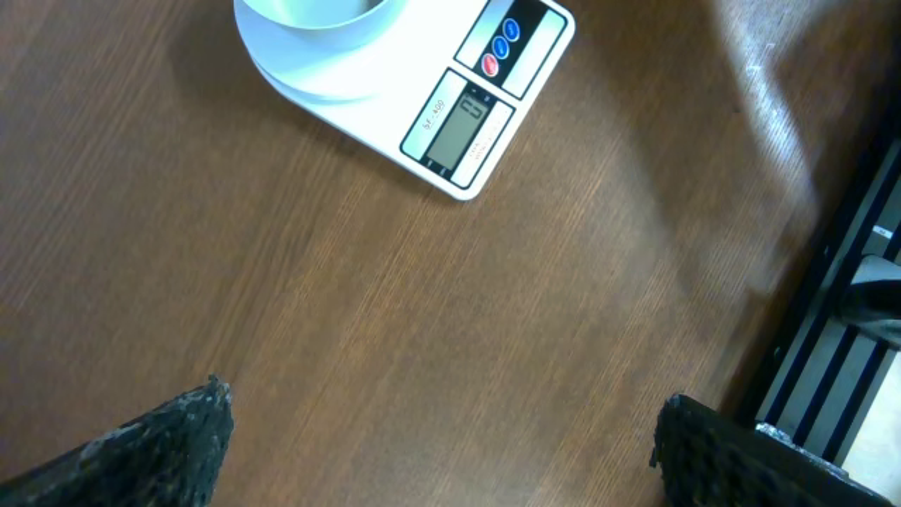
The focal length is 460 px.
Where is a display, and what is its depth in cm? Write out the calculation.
Pixel: (470, 111)
Edge pixels: (439, 162), (476, 101)
Size in the image = √((476 − 439)² + (162 − 101)²) = 71 px
Real size ≈ 5.0 cm
Depth = focal length × real size ÷ size in the image = 460 × 5.0 ÷ 71 = 32.4 cm
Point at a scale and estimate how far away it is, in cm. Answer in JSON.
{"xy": [430, 92], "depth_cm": 31.3}
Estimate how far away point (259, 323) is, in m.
0.332
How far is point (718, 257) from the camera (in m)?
0.317
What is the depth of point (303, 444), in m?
0.324
